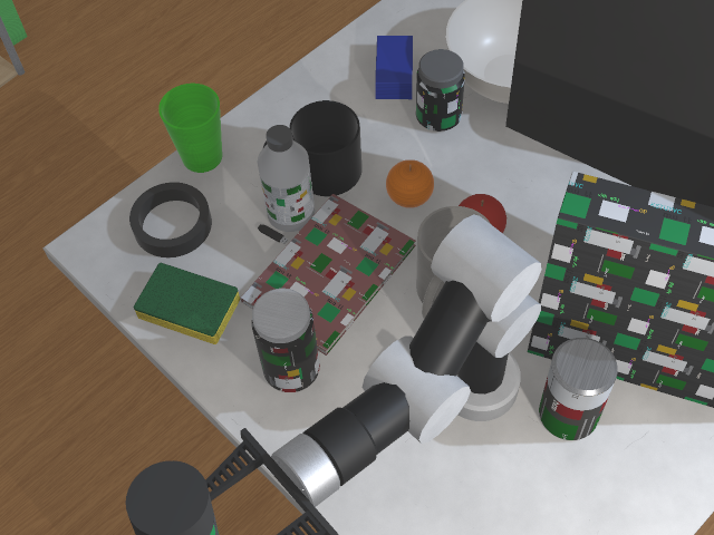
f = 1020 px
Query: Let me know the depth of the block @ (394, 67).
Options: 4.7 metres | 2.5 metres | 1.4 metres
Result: 1.4 metres
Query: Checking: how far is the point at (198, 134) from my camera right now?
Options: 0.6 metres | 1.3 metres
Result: 1.3 metres
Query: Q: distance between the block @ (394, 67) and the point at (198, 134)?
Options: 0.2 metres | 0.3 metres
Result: 0.3 metres
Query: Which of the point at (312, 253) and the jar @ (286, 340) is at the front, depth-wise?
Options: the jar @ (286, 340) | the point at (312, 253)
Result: the jar @ (286, 340)
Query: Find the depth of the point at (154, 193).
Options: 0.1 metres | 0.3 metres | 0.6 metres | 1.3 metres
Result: 1.3 metres
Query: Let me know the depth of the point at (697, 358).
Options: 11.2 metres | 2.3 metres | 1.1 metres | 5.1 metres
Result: 1.1 metres
